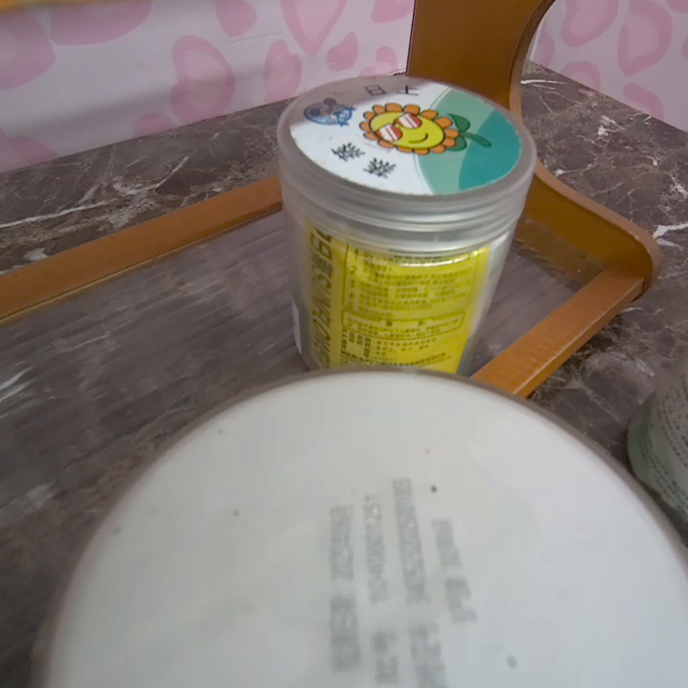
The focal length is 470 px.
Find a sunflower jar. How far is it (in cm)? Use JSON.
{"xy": [406, 161], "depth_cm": 13.7}
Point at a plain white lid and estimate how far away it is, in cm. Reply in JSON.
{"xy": [191, 687], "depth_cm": 5.3}
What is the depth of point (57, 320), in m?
0.219
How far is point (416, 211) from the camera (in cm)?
12.9
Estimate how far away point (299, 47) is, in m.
0.405
